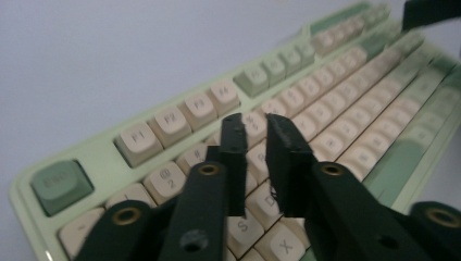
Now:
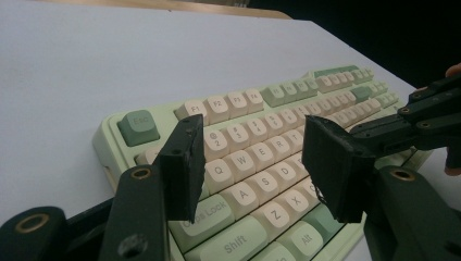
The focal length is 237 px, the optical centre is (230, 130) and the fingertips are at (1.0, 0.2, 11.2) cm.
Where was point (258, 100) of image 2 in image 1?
[229, 96]
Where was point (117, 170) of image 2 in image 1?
[34, 252]
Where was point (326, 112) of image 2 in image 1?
[326, 88]
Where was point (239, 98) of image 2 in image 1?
[202, 100]
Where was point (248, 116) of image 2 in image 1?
[218, 122]
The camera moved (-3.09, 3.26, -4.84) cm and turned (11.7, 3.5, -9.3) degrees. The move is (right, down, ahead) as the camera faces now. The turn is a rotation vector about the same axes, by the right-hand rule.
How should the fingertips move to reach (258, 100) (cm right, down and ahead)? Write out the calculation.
Same point in image 1: (229, 96)
Lens distortion: small
With the camera's turn undone = (229, 96) rotated by (-11.7, -3.5, 9.3) degrees = (216, 144)
Parallax in y = 144 - 100 = 44 px
Pixels from centre = 144 - 130 = 14 px
Depth = (focal length * move down - pixels from centre * move ahead) / parallax = (237 * 3.26 - 14 * (-4.84)) / 44 = (772.62 - (-67.76)) / 44 = 840.38 / 44 = 19.1 cm
Right of the camera = (x - centre x) * depth / focal length = (258 - 230) * 19.1 / 237 = 2.3 cm
Down from the camera = (y - centre y) * depth / focal length = (100 - 130) * 19.1 / 237 = -2.4 cm
Offset = (right, down, depth) - fingertips = (2.3, -2.4, 19.1) - (1.0, 0.2, 11.2) = (1.3, -2.6, 7.9) cm
Between the fingers? no
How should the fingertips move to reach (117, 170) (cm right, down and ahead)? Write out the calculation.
Same point in image 1: (34, 252)
Lens distortion: small
With the camera's turn undone = (34, 252) rotated by (-11.7, -3.5, 9.3) degrees = (-46, 288)
Parallax in x = -46 - 117 = -163 px
Pixels from centre = -46 - 230 = -276 px
Depth = (focal length * move right - pixels from centre * move ahead) / parallax = (237 * (-3.09) - (-276) * (-4.84)) / (-163) = (-732.33 - 1335.84) / (-163) = -2068.17 / (-163) = 12.7 cm
Right of the camera = (x - centre x) * depth / focal length = (117 - 230) * 12.7 / 237 = -6.1 cm
Down from the camera = (y - centre y) * depth / focal length = (170 - 130) * 12.7 / 237 = 2.1 cm
Offset = (right, down, depth) - fingertips = (-6.1, 2.1, 12.7) - (1.0, 0.2, 11.2) = (-7.1, 1.9, 1.5) cm
Between the fingers? no
